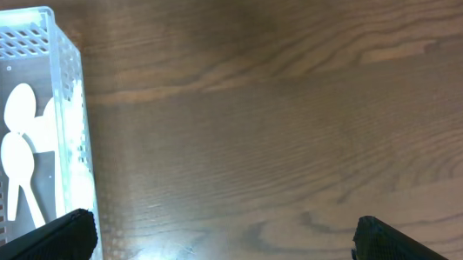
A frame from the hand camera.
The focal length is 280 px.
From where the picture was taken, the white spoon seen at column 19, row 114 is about 14 inches away.
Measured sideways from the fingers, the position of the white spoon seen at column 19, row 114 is 10 inches to the left.
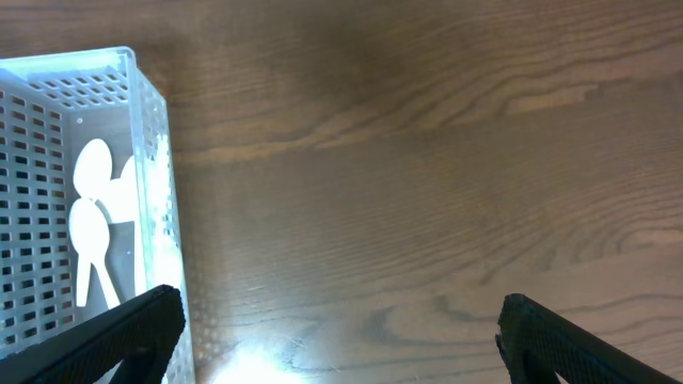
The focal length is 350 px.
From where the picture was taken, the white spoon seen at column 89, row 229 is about 14 inches away.
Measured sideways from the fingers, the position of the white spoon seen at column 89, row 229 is 10 inches to the left.
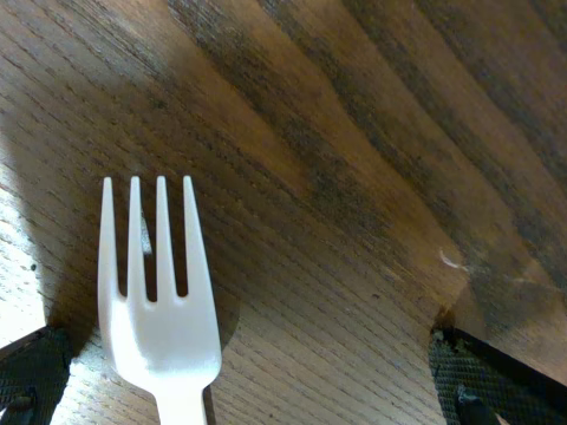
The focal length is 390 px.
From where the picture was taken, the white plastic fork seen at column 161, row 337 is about 3 inches away.
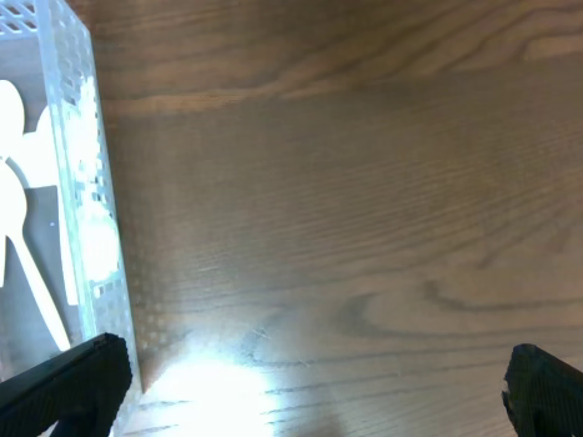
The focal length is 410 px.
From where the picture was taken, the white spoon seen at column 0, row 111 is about 13 inches away.
